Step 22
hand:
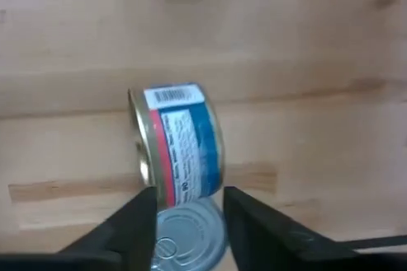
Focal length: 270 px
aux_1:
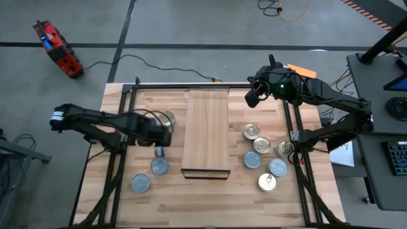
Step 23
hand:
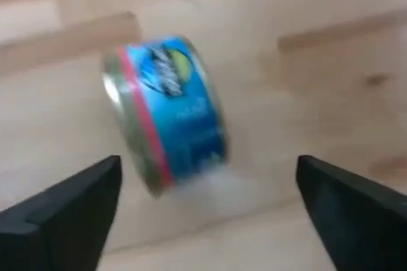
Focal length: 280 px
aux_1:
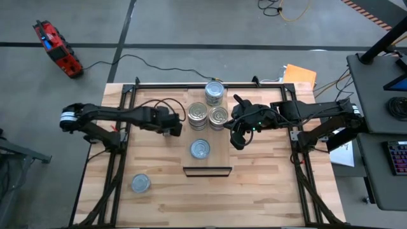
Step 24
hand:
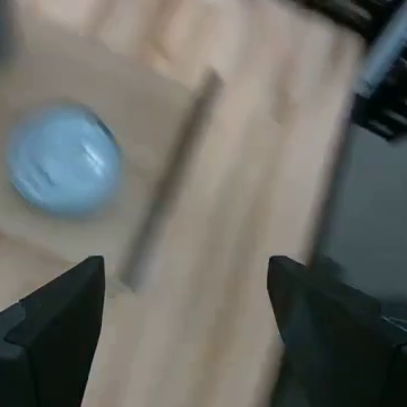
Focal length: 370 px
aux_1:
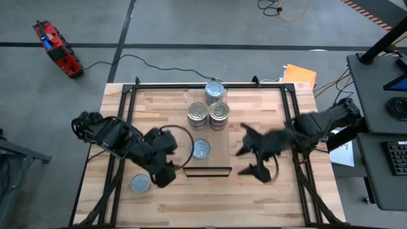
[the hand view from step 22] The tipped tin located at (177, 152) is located 3.2 cm from the end effector's fingertips.
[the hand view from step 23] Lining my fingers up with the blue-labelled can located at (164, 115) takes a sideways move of 1.9 cm to the left.
